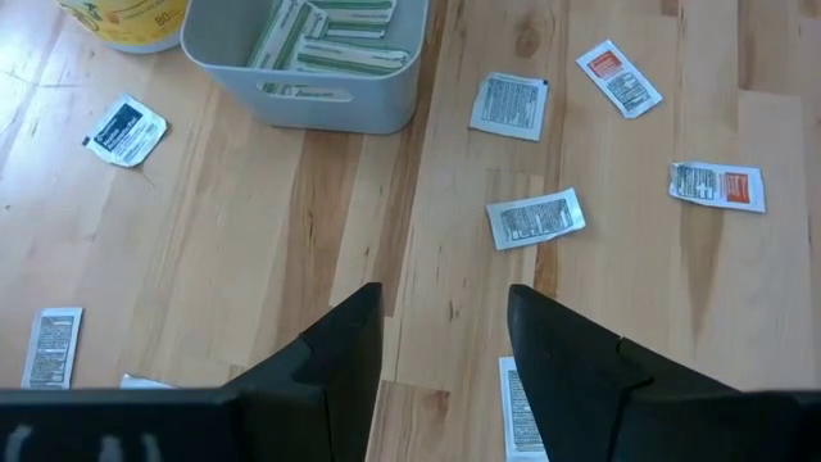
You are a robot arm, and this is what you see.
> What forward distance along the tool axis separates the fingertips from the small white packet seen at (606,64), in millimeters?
237 mm
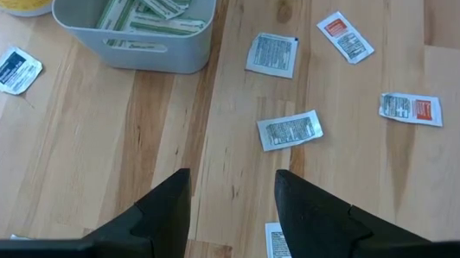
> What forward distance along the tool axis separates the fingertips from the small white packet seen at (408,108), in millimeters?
184 mm
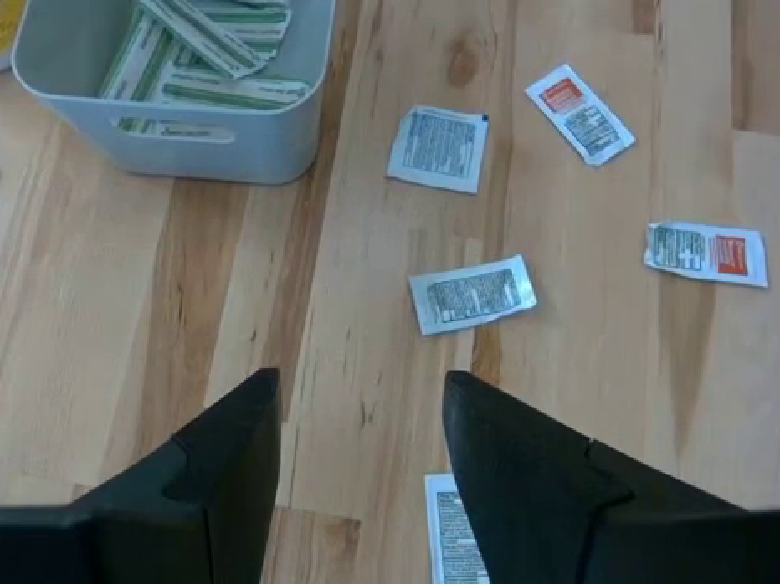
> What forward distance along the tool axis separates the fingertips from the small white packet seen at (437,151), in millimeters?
221 mm
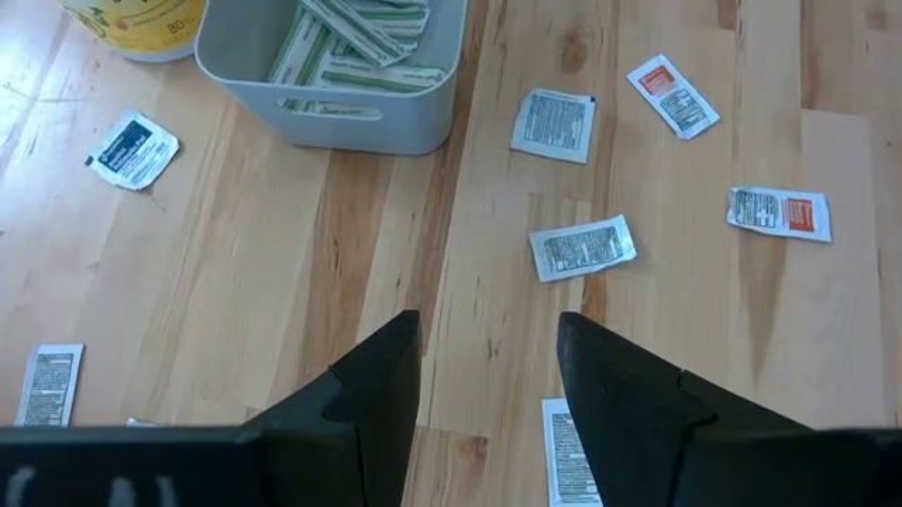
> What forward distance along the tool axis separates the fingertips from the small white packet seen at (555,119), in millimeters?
225 mm
